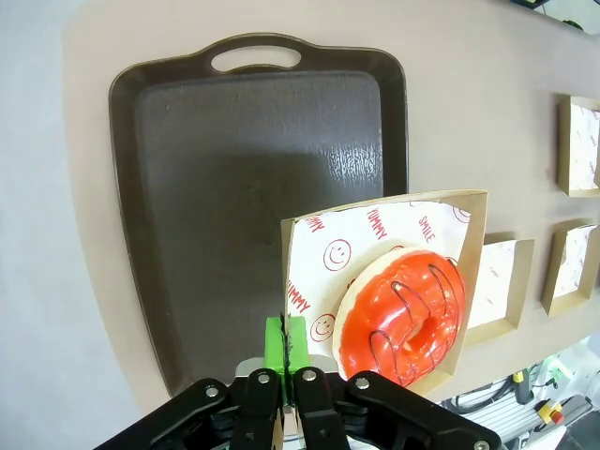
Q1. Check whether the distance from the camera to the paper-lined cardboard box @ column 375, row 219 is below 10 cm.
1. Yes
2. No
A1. 2

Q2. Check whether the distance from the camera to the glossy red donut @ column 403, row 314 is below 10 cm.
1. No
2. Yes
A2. 1

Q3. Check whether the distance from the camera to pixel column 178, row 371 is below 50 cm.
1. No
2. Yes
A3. 2

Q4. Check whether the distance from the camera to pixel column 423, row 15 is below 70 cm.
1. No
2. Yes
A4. 2

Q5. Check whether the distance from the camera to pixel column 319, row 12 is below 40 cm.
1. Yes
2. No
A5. 1

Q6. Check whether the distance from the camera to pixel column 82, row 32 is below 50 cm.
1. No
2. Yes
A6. 2

